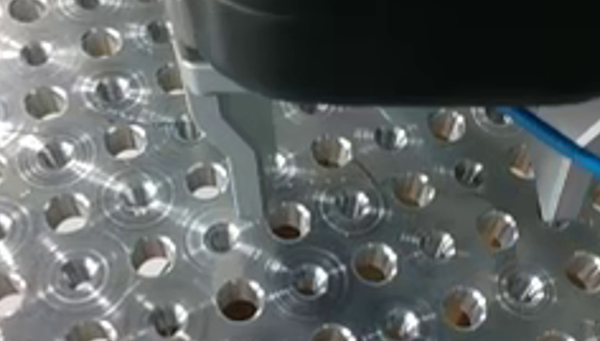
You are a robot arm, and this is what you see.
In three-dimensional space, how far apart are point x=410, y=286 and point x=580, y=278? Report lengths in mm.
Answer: About 39 millimetres.
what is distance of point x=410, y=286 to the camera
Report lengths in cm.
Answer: About 15.7 centimetres.
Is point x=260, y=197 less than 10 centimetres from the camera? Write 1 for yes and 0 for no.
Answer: 0
